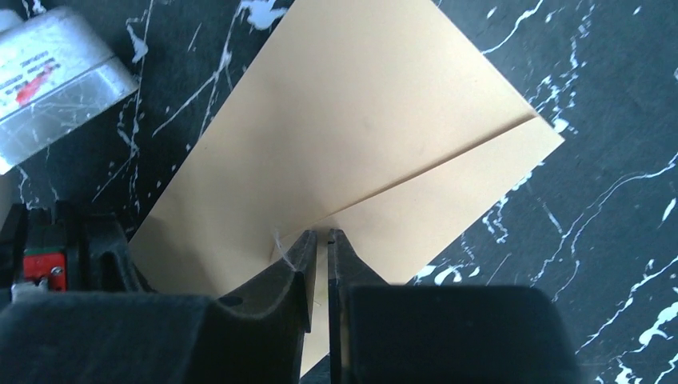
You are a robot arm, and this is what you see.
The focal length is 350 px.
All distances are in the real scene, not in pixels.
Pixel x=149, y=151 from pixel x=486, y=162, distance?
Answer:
A string stretched from pixel x=149, y=151 to pixel x=486, y=162 would measure 0.135 m.
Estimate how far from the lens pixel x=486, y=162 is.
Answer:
The distance between the lens and pixel x=486, y=162 is 0.139 m.
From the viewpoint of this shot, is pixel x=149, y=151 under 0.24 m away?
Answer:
Yes
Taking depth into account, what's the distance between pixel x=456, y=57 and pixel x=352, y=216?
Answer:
The direct distance between pixel x=456, y=57 and pixel x=352, y=216 works out to 0.073 m.
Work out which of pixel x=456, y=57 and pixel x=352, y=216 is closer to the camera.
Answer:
Between pixel x=456, y=57 and pixel x=352, y=216, the lens is nearest to pixel x=456, y=57.
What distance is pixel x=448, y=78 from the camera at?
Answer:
The camera is separated from pixel x=448, y=78 by 0.125 m.
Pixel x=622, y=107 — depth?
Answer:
Pixel x=622, y=107 sits 0.132 m from the camera.
